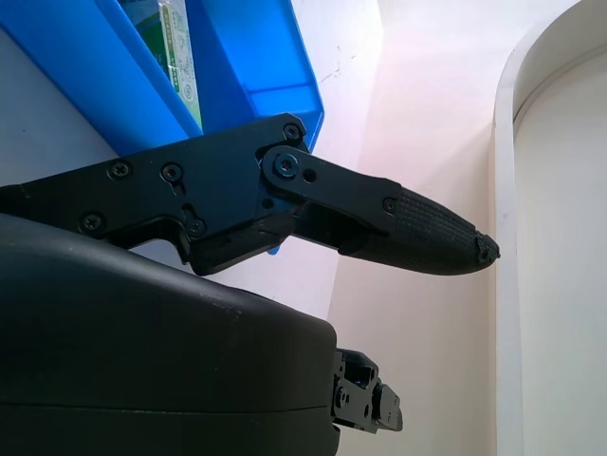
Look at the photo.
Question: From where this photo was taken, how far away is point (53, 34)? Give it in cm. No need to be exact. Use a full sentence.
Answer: The z-distance from the camera to point (53, 34) is 16 centimeters.

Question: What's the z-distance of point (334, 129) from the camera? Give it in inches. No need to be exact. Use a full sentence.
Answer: Point (334, 129) is at a depth of 20 inches.

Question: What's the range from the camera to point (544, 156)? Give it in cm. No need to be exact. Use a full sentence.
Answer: Point (544, 156) sits 50 centimeters from the camera.

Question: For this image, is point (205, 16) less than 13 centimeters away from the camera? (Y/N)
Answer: N

